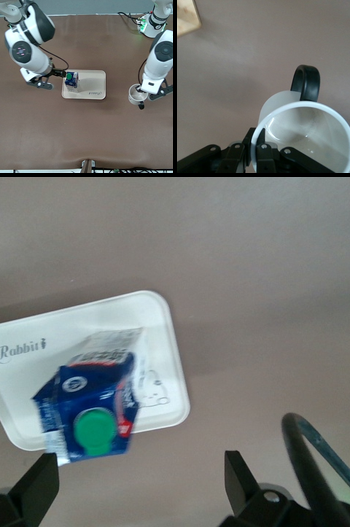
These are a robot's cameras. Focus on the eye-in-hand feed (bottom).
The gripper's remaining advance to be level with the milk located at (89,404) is two inches.
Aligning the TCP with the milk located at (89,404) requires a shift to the left.
